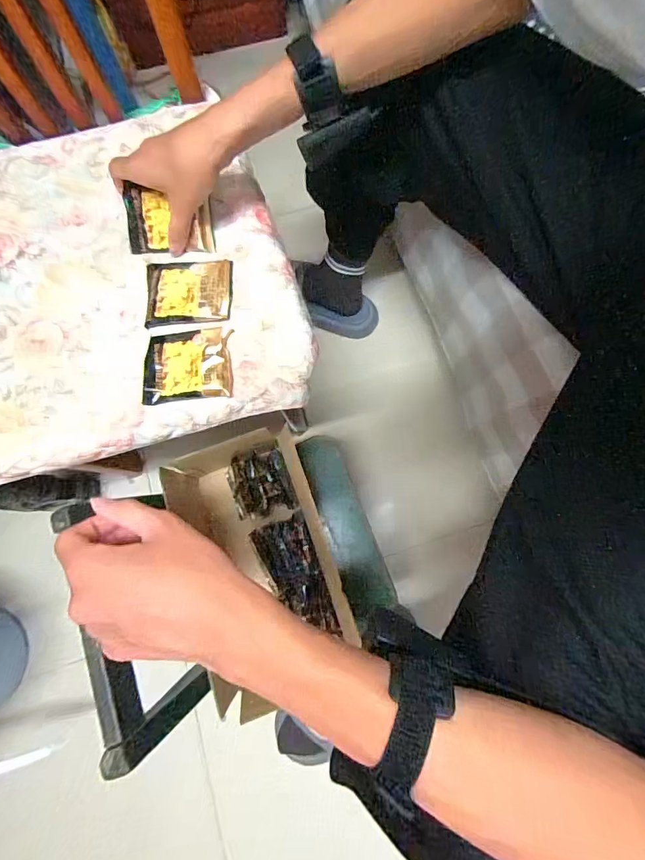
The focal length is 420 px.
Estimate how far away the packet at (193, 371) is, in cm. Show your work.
Endpoints: (143, 367), (232, 367)
Real size ≈ 9.1 cm
Apparent size = 232 - 143 = 89 px
Distance from the camera = focal length * real size / apparent size = 420 * 9.1 / 89 = 42.9 cm
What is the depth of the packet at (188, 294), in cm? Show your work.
Endpoints: (147, 294), (232, 294)
Real size ≈ 9.2 cm
Apparent size = 232 - 147 = 85 px
Distance from the camera = focal length * real size / apparent size = 420 * 9.2 / 85 = 45.5 cm
